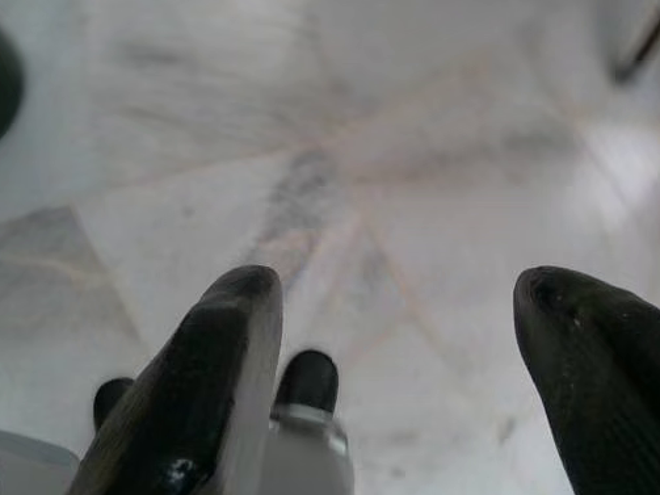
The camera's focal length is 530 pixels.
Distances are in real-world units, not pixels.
The distance separating pixel (392,75) and pixel (433,397) is roughly 45.3 centimeters.
From the look of it, pixel (610,150) is 80.3 centimeters from the camera.
Relative to the camera, pixel (392,75) sits at a depth of 77.5 centimeters.
Pixel (444,118) appears at a camera distance of 76.5 centimeters.
